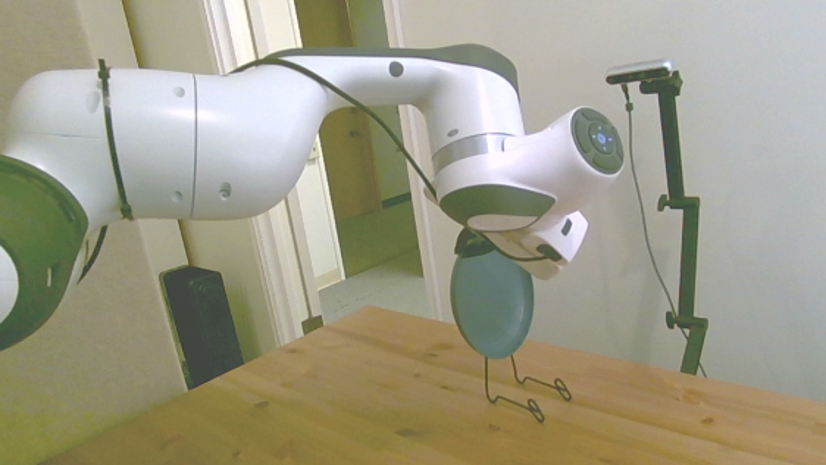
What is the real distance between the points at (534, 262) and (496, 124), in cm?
24.6
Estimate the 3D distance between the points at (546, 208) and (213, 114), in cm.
29.8
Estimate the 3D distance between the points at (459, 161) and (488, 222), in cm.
6.7
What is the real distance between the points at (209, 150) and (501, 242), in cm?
40.9
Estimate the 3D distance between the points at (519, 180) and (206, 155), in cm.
26.0
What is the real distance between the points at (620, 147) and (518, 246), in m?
0.213
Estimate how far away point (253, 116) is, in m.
0.408
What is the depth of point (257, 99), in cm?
41.6
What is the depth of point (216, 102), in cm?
39.6
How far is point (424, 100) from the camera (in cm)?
56.2
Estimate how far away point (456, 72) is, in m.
0.540
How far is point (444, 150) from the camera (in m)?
0.535
